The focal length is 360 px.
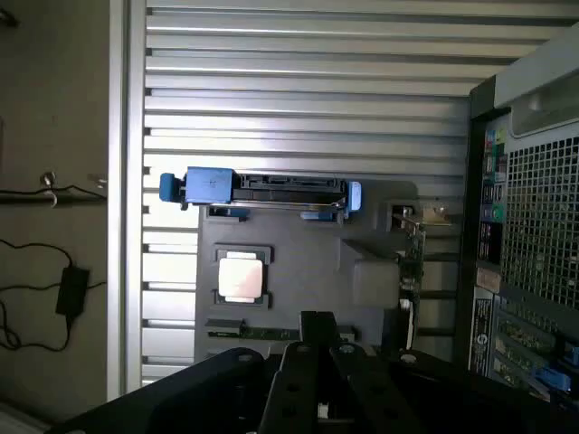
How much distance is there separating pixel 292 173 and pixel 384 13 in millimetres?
184

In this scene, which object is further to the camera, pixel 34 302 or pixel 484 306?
pixel 34 302

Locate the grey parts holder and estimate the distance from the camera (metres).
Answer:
(362, 270), 0.219 metres

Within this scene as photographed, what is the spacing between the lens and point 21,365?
4.134ft

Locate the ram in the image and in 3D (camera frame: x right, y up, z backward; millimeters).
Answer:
(249, 333), at (-39, -112, -354)

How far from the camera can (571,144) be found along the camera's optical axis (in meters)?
0.23

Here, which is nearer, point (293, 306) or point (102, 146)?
point (293, 306)

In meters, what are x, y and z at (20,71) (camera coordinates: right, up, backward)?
(-0.933, 0.520, -1.225)

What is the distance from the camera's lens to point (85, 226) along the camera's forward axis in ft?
4.00

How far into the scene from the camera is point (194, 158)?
1.196 feet

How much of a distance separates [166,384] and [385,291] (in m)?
0.16

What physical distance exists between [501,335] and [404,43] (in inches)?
11.69

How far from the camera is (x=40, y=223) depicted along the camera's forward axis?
1.23m

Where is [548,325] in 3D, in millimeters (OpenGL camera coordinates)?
(199, -80, -269)

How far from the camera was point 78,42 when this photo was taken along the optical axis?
1208mm

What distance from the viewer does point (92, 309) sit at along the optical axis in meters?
1.24

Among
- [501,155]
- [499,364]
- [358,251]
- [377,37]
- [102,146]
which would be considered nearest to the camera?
[358,251]

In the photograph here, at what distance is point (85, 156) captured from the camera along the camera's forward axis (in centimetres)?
121.4

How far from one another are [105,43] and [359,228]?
1258 mm
